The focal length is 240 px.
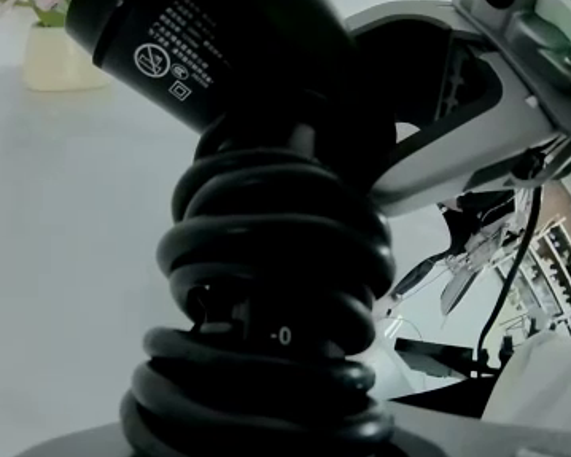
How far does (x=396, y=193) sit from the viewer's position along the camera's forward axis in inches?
3.48

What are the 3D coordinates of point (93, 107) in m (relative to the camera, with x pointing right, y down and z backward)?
(-0.225, -0.154, -0.229)

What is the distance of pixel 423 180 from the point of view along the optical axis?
84 millimetres

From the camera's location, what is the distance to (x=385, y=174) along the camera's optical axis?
0.09 m

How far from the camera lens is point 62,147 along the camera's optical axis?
0.587 ft

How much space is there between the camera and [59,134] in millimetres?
184

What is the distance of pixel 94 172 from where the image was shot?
0.19 metres

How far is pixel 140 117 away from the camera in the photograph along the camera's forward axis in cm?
25.7

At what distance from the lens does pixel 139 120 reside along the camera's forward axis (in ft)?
0.83

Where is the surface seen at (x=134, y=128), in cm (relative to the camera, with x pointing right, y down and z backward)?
(-17.0, -12.0, -24.1)

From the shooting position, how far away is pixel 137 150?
22.6 centimetres
